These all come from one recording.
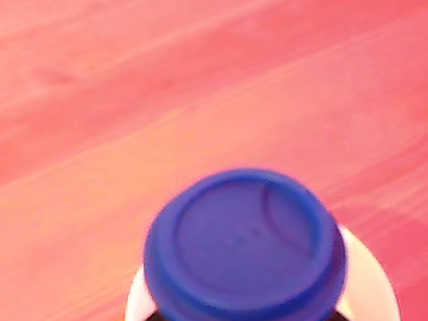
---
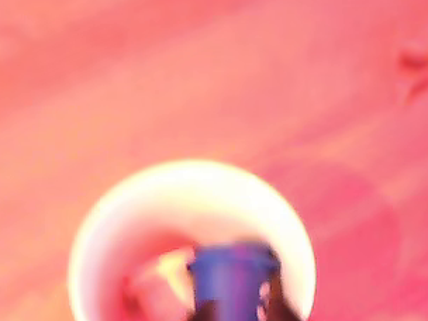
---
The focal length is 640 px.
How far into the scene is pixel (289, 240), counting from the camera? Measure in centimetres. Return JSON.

{"value_cm": 21.9}

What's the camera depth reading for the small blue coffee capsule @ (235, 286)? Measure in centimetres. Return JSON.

{"value_cm": 21.8}

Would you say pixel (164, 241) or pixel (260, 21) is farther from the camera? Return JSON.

{"value": "pixel (260, 21)"}

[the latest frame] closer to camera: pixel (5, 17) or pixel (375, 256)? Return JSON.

{"value": "pixel (375, 256)"}

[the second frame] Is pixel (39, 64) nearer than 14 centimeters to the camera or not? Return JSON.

{"value": false}

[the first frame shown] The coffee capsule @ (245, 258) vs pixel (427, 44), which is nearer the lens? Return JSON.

{"value": "coffee capsule @ (245, 258)"}

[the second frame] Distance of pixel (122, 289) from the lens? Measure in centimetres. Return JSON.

{"value_cm": 24.9}

